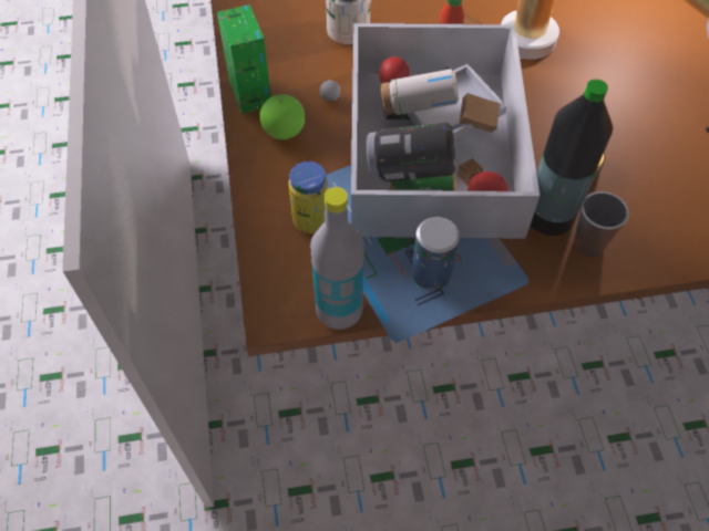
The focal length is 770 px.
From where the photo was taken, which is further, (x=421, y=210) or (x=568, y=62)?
(x=568, y=62)

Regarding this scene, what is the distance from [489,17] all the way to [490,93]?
0.335m

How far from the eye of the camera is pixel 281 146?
1436mm

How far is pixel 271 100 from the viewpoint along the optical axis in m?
1.400

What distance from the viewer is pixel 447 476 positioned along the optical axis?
74.81 inches

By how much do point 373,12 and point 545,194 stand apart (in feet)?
2.061

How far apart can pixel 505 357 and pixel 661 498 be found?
19.96 inches

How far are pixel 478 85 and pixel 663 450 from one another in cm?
110.3

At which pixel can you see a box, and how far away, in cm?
[480,113], 133.6 cm

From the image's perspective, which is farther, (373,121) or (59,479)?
(59,479)

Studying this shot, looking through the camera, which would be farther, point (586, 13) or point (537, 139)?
point (586, 13)

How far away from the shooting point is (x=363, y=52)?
1.488m

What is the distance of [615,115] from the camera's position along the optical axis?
1.480 metres

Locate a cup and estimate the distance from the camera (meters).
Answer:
(603, 215), 1.290 meters

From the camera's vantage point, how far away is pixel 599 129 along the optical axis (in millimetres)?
1123

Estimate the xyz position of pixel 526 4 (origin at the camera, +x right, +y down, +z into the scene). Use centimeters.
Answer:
(33.2, -50.3, 148.4)

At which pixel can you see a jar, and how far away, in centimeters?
[411, 153], 122.2 centimeters

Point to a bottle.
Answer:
(338, 264)

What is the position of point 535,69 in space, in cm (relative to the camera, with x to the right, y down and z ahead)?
(36.4, -39.5, 154.6)

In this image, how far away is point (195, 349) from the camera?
1.926m

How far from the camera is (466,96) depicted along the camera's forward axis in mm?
1338
